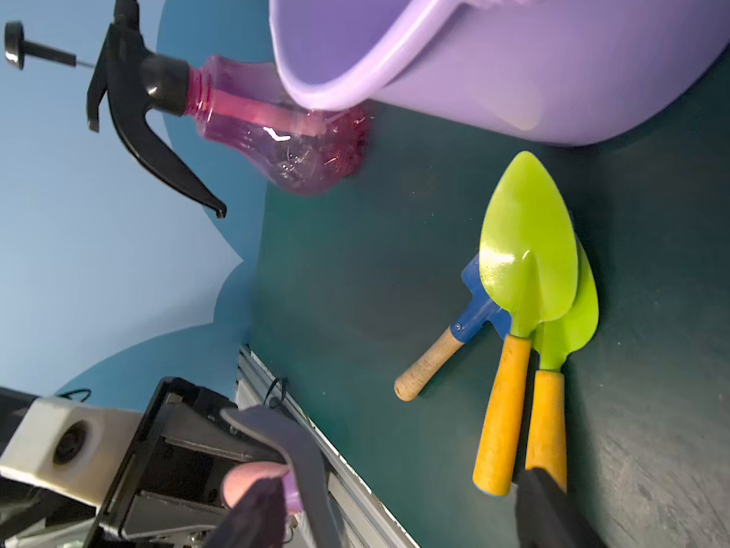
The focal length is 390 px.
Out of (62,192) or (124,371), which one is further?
(124,371)

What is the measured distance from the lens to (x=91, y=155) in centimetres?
64.0

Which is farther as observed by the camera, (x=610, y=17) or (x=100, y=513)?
(x=100, y=513)

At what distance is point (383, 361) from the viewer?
0.408m

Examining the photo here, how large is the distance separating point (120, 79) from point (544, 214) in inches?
14.99

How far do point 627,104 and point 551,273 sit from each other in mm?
95

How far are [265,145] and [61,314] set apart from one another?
19.57 inches

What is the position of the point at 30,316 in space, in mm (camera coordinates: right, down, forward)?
(-527, 63, 644)

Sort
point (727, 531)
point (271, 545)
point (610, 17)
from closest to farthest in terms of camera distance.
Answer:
point (271, 545) < point (610, 17) < point (727, 531)

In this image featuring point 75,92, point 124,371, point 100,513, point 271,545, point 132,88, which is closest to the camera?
point 271,545

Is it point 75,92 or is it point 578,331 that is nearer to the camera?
point 578,331

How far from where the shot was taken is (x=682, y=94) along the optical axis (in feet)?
0.671

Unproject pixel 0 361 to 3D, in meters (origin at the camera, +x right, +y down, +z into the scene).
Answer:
(-0.569, 0.129, 0.640)

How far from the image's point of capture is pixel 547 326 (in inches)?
10.00

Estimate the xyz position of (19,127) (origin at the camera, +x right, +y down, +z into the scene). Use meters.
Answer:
(-0.500, -0.197, 0.595)

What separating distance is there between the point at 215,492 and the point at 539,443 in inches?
7.63

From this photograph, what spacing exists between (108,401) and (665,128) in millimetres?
855

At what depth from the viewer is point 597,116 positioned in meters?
0.207

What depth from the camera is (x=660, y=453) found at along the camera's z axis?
0.653ft

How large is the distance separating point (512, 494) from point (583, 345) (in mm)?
113

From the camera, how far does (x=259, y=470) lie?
214 millimetres

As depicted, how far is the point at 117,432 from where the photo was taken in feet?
0.744

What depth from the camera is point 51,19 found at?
593 mm
